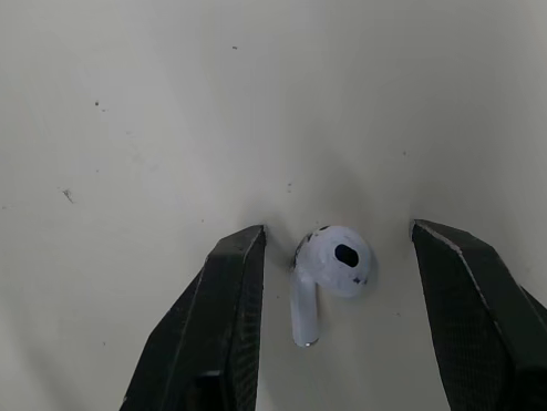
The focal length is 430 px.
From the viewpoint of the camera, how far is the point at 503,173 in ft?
0.32

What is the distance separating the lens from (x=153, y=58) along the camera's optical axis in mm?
98

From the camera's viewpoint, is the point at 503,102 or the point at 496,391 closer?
the point at 496,391

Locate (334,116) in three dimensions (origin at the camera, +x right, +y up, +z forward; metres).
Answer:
(0.014, 0.020, 0.097)

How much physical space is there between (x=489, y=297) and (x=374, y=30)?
0.198 feet

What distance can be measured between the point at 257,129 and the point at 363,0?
0.04 metres

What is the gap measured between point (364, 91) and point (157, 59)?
4.7 centimetres

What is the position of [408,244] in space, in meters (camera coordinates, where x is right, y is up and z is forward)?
(0.032, -0.009, 0.100)

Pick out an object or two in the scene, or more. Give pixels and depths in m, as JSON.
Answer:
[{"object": "white earbud", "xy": [326, 273], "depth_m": 0.099}]

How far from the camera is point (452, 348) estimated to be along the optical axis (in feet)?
0.25

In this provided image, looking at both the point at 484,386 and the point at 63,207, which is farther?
the point at 63,207

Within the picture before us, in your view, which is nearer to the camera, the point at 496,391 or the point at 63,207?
the point at 496,391

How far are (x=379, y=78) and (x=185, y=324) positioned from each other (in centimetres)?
6.5

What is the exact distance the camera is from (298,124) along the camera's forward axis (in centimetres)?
9.8

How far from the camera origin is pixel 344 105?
0.315ft

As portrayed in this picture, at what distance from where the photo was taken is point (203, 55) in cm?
9.7

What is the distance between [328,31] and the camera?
0.09 meters

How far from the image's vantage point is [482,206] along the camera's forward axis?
0.10m
